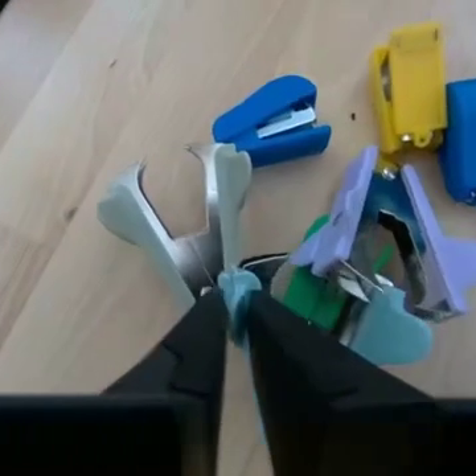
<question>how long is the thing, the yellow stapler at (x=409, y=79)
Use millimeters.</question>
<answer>38 millimetres.</answer>
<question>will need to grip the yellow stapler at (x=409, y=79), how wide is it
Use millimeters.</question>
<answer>25 millimetres.</answer>
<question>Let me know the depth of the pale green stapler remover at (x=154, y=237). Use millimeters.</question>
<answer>129 millimetres.</answer>
